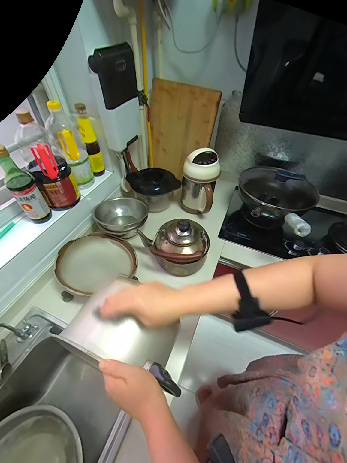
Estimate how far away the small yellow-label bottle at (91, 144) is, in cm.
75.2
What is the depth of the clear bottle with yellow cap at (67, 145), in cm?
68.2
